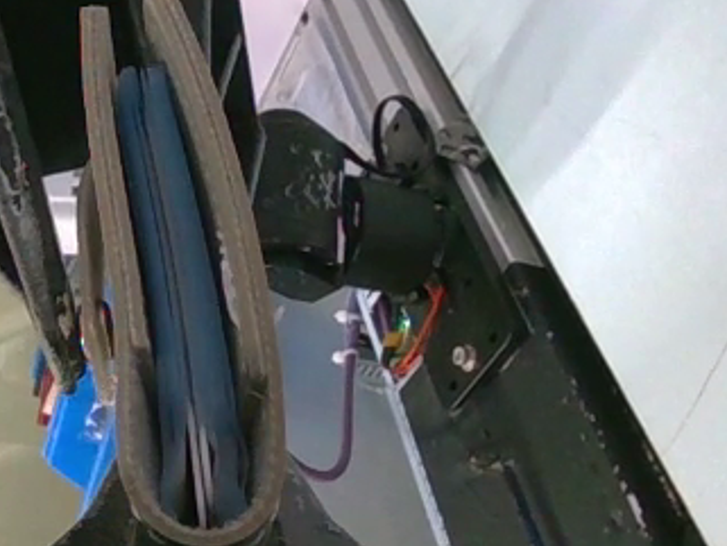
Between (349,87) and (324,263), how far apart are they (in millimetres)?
241

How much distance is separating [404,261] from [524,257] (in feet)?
0.218

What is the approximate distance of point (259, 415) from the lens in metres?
0.098

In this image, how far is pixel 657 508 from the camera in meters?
0.425

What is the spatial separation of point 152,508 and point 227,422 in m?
0.011

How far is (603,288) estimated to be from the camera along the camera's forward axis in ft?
1.545

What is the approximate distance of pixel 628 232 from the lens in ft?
1.523

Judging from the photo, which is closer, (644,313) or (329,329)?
(644,313)

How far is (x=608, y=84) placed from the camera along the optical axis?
1.612 ft

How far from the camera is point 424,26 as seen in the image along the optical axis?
647mm

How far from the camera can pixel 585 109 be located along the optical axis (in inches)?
19.80

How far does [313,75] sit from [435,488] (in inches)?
14.50

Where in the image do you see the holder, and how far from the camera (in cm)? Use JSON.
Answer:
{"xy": [241, 311], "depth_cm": 9.9}

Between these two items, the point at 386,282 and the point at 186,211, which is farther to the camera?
the point at 386,282

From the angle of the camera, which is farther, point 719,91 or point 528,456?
point 528,456

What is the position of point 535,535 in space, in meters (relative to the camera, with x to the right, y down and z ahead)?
(0.080, 0.125, 0.472)

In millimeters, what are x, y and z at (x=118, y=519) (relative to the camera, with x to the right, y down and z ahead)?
(-26, 27, 101)

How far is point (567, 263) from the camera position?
0.494 m
